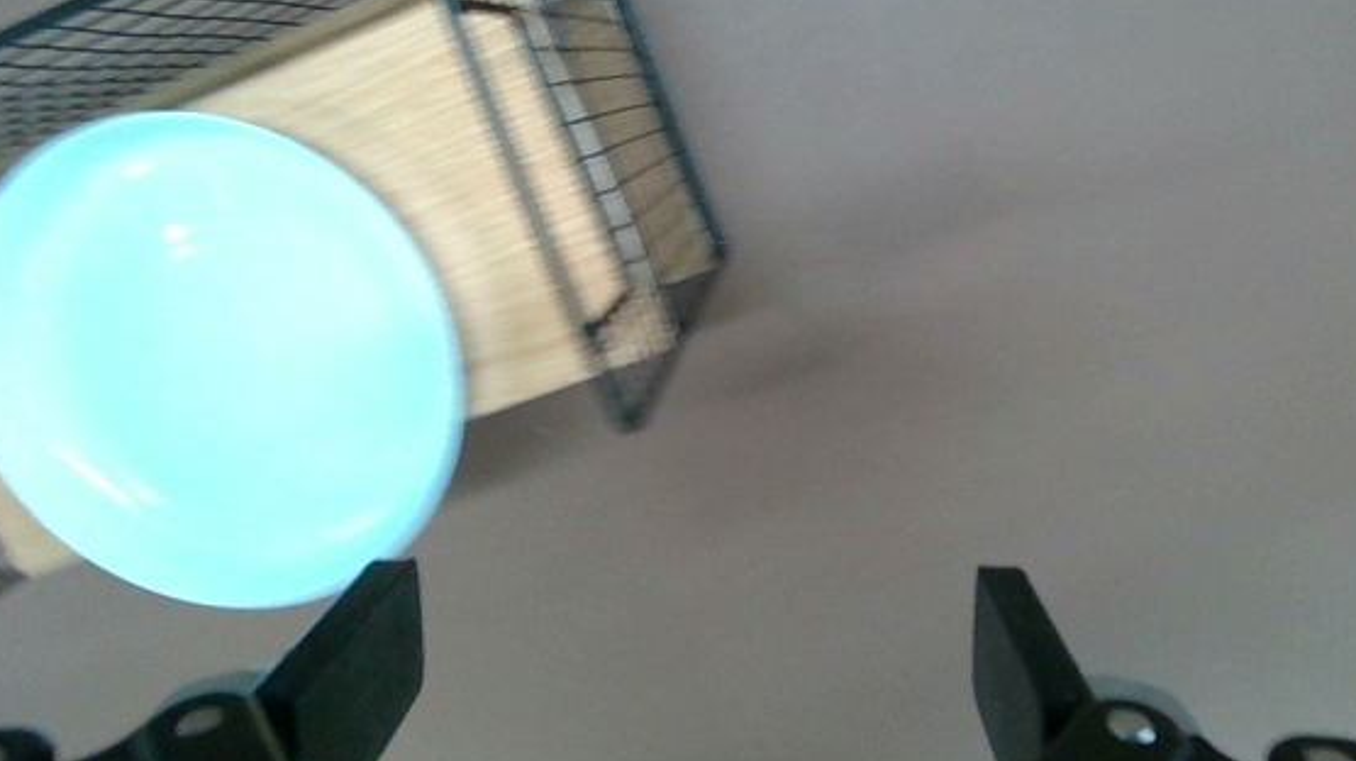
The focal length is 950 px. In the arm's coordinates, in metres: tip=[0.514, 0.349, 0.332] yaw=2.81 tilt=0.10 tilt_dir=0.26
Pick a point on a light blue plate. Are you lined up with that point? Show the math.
Light blue plate: at (223, 376)
Where the gripper would land: (796, 251)
Gap right in the image ≈ -0.207 m
Gap up in the image ≈ -0.017 m
Image right, in the arm's axes = (cos(yaw), sin(yaw)) = (cos(2.81), sin(2.81)) = (-0.946, 0.326)
Image up, in the arm's axes = (-sin(yaw), cos(yaw)) = (-0.326, -0.946)
Move = gap right · image right + gap up · image up = -0.207 · (-0.946, 0.326) + (-0.017) · (-0.326, -0.946) = (0.201, -0.051) m
Goal = tip + move = (0.514, 0.349) + (0.201, -0.051) = (0.715, 0.298) m
Length of the move = √(0.201² + (-0.051)²) = 0.207 m
Lined up (within 0.02 m)? 0.207 ≥ 0.02, so no
